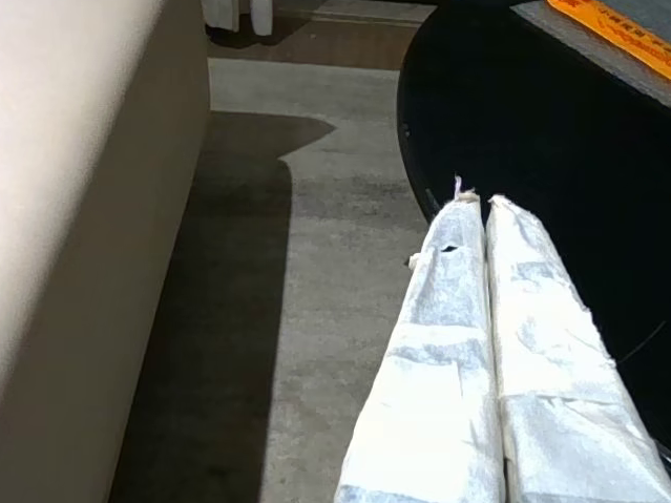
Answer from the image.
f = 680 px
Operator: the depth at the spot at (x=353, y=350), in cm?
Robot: Approximately 92.3 centimetres.
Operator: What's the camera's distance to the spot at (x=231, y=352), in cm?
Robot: The spot at (x=231, y=352) sits about 91.7 centimetres away.
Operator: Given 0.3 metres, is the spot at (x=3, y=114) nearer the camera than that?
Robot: no
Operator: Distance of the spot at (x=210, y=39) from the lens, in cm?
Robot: I'd estimate 149.5 centimetres.
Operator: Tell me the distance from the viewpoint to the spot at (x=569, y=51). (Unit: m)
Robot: 0.663 metres.
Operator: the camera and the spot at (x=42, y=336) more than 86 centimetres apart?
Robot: no
